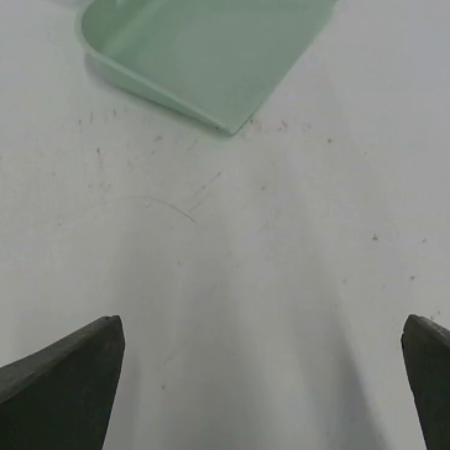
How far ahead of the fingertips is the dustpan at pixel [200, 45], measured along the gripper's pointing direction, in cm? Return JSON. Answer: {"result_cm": 24}
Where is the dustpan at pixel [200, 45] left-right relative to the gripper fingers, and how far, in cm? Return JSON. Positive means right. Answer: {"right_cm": -4}
